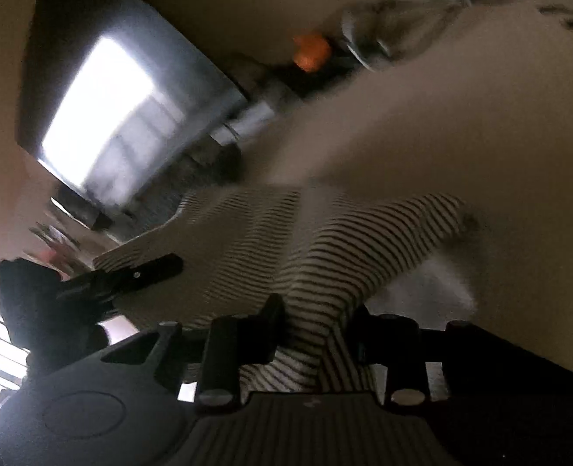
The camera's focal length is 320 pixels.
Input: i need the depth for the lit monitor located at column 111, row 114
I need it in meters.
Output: 0.503
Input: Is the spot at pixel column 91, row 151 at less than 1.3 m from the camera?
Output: Yes
